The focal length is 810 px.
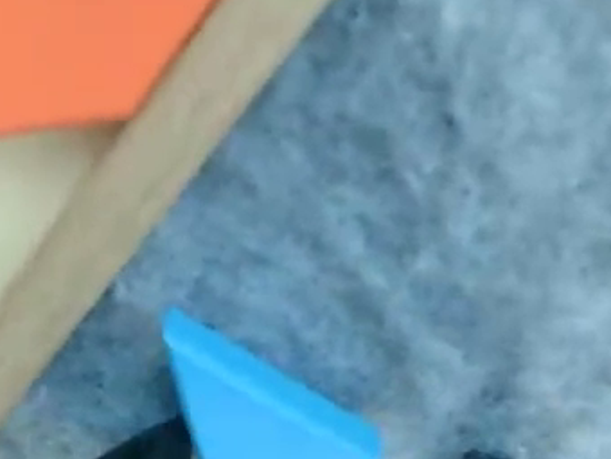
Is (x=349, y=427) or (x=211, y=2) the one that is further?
(x=349, y=427)

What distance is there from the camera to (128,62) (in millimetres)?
87

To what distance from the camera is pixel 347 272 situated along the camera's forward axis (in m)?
0.10

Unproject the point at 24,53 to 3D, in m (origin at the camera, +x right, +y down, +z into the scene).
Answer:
(-0.030, -0.019, 0.086)

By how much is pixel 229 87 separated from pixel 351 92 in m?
0.02

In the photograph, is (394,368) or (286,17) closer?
(286,17)

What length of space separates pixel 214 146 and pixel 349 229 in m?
0.02

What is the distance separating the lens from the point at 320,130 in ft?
0.33

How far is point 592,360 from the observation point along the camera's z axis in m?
0.11

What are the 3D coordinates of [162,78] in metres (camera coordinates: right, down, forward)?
(-0.016, -0.016, 0.089)

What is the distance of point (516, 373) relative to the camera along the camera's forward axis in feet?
0.36

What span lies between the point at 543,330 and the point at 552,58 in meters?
0.03

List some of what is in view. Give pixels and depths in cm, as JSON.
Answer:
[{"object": "light blue triangle", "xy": [268, 452], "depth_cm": 10.1}]

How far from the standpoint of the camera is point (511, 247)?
0.344 feet

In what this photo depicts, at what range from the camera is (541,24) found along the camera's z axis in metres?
0.10

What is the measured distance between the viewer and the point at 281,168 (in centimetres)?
10.0

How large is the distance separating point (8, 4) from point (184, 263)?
37 millimetres
